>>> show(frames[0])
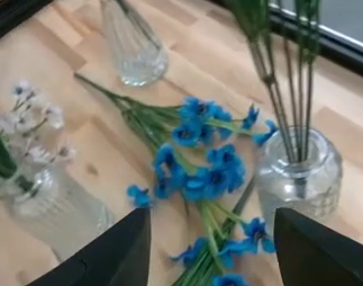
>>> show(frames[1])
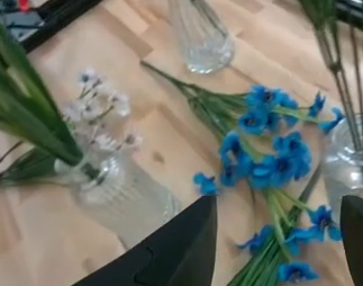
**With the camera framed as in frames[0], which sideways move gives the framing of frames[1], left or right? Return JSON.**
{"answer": "left"}

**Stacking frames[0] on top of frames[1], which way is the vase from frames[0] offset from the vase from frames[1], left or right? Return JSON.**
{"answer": "left"}

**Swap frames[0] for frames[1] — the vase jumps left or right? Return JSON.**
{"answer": "right"}

